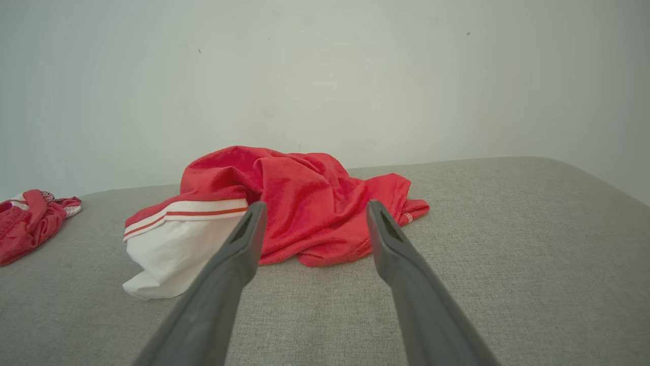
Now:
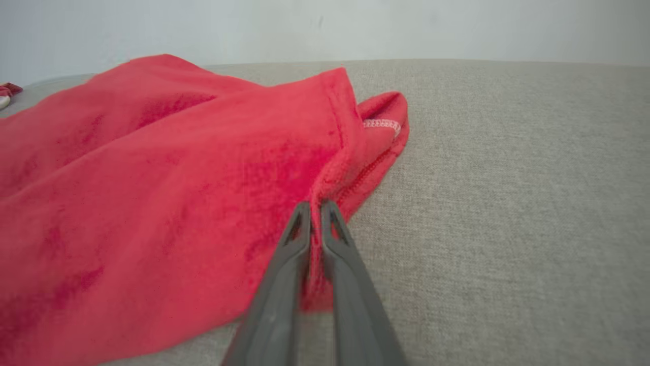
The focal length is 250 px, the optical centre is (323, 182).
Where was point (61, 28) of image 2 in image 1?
[103, 154]
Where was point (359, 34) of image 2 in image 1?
[326, 150]
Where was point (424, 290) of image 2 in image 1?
[356, 271]
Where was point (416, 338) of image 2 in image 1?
[352, 287]
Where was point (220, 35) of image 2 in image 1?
hidden
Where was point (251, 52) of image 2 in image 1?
hidden
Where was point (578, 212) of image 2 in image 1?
[426, 235]
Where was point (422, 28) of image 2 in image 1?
[366, 144]
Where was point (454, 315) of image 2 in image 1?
[367, 278]
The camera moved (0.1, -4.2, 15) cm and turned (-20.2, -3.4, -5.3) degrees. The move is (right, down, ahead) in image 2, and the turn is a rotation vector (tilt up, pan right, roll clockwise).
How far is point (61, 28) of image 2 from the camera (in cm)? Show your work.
Same point in image 1: (103, 154)
Lens distortion: too large to triangulate
Estimated depth ~ 51.2 cm
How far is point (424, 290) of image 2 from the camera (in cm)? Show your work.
Same point in image 1: (356, 271)
Lens distortion: small
With the camera's turn undone = (356, 271) rotated by (20.2, 3.4, 5.3) degrees = (365, 183)
Shift in y = 183 - 290 = -107 px
Pixels from centre = 183 - 182 = 1 px
Depth = (focal length * move down - pixels from centre * move ahead) / shift = (250 * (-4.2) - 1 * 15) / (-107) = (-1050 - 15) / (-107) = -1065 / (-107) = 10.0 cm
